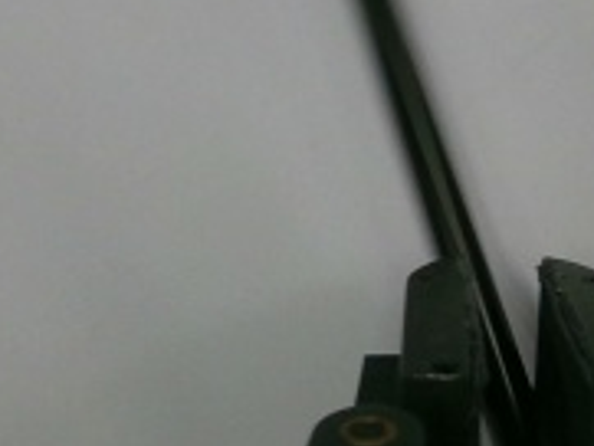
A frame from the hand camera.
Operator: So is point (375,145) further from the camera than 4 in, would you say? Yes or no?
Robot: yes
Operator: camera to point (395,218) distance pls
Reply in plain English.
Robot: Point (395,218) lies at roughly 4.7 in from the camera.
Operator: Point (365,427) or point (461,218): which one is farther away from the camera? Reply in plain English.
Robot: Between point (365,427) and point (461,218), the object deeper in the scene is point (461,218).
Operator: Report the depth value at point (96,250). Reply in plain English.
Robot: The range from the camera to point (96,250) is 5.0 in.
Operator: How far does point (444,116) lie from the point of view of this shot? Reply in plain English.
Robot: The scene depth at point (444,116) is 4.9 in.
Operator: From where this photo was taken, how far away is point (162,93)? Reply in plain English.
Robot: Point (162,93) appears at a camera distance of 5.4 in.
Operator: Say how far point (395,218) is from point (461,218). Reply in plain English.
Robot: The vector from point (395,218) to point (461,218) has a length of 0.4 in.
